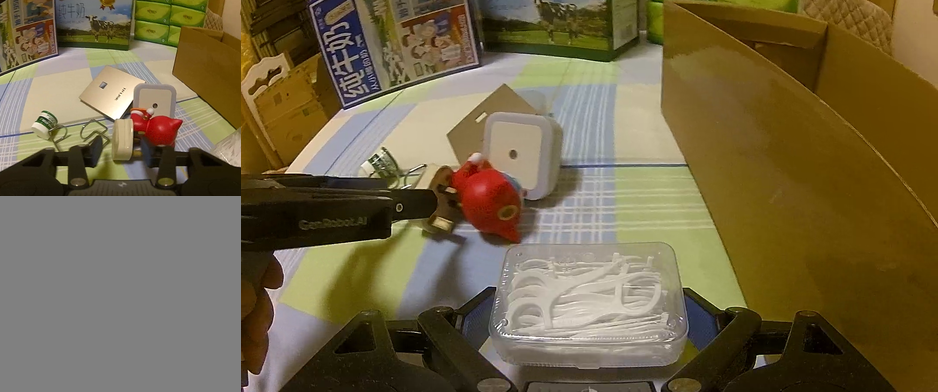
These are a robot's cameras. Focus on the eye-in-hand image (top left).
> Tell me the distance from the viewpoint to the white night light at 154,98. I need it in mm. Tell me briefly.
In this image, the depth of the white night light at 154,98 is roughly 214 mm.
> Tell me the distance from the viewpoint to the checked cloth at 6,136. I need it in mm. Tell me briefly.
In this image, the depth of the checked cloth at 6,136 is roughly 186 mm.
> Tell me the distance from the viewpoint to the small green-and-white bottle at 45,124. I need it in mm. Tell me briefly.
In this image, the depth of the small green-and-white bottle at 45,124 is roughly 187 mm.
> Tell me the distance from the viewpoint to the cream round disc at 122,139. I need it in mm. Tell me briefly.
In this image, the depth of the cream round disc at 122,139 is roughly 163 mm.
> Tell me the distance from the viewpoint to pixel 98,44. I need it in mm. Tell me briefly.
In this image, the depth of pixel 98,44 is roughly 456 mm.
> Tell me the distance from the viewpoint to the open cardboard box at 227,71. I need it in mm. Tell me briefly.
In this image, the depth of the open cardboard box at 227,71 is roughly 215 mm.
